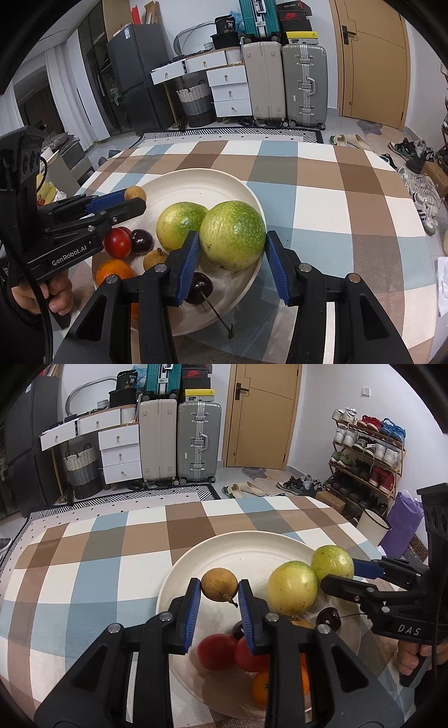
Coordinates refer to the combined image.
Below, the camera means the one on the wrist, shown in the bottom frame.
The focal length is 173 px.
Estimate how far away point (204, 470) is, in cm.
169.8
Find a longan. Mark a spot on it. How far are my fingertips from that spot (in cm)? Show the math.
Where the fingertips would meet: pixel (218, 584), depth ≈ 13.1 cm
Longan: pixel (219, 584), depth ≈ 12.2 cm
Forward = object depth - fingertip depth = 12.2 - 13.1 = -0.9 cm
Right of the fingertips ≈ 0.1 cm
Down from the fingertips ≈ -0.2 cm
Distance = sqrt(forward^2 + right^2 + down^2) = sqrt((-0.9)^2 + 0.1^2 + (-0.2)^2) = 0.9 cm
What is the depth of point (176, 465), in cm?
163.8
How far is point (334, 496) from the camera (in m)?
1.44
